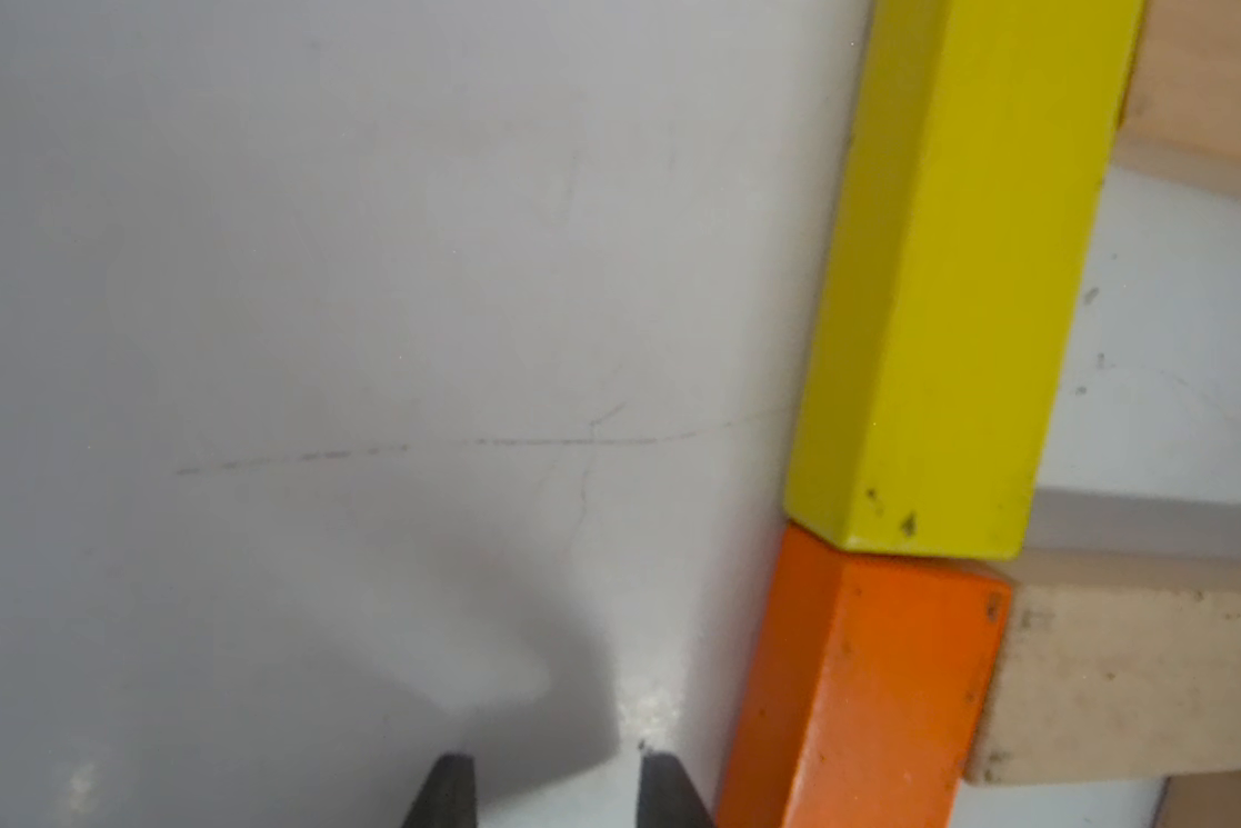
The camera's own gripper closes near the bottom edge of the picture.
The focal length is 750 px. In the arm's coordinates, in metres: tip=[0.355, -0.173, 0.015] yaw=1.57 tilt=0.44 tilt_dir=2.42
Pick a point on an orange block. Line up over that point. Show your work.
Orange block: pixel (863, 745)
Going straight down, the gripper lands at: (548, 776)
Error right in the image ≈ 0.039 m
Error up in the image ≈ 0.005 m
Image right, in the arm's axes = (cos(yaw), sin(yaw)) = (cos(1.57), sin(1.57)) = (0.001, 1.000)
Image up, in the arm's axes = (-sin(yaw), cos(yaw)) = (-1.000, 0.001)
Move = error right × image right + error up × image up = 0.039 × (0.001, 1.000) + 0.005 × (-1.000, 0.001) = (-0.005, 0.039) m
Goal = tip + move = (0.355, -0.173) + (-0.005, 0.039) = (0.350, -0.134) m
Length of the move = √((-0.005)² + 0.039²) = 0.039 m
Lined up before the move (within 0.02 m)? 0.039 ≥ 0.02, so no
